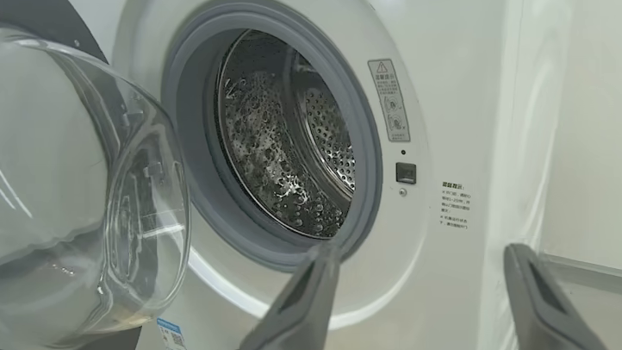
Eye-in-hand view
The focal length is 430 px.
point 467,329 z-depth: 0.426 m
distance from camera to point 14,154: 0.378 m
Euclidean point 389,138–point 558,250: 0.755 m
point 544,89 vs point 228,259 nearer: point 544,89
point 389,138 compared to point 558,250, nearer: point 389,138
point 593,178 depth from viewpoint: 0.861 m
